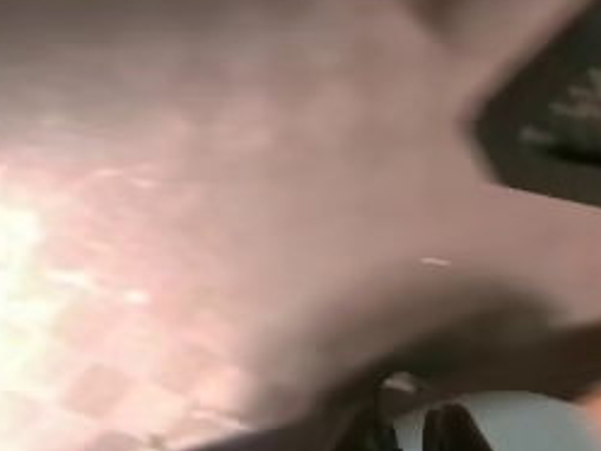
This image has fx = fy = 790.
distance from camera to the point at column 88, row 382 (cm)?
about 17.5 centimeters
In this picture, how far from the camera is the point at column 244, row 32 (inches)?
about 6.1 inches
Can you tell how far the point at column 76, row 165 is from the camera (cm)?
about 15.4 centimeters
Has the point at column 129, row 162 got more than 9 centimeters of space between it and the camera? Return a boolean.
true
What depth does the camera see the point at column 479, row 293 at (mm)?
about 207 millimeters
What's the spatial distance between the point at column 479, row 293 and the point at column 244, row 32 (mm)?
about 97 millimeters
